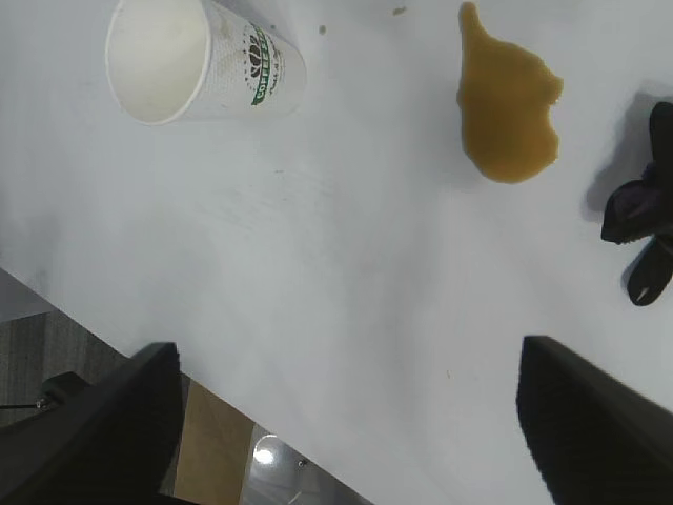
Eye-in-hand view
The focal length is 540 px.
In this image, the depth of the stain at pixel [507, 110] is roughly 0.321 meters.
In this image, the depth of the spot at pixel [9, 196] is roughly 0.578 meters.
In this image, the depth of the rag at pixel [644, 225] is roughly 0.255 meters.
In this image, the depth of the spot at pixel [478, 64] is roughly 0.328 meters.
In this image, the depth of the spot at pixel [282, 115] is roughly 0.396 meters.
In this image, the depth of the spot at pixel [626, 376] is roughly 0.306 meters.
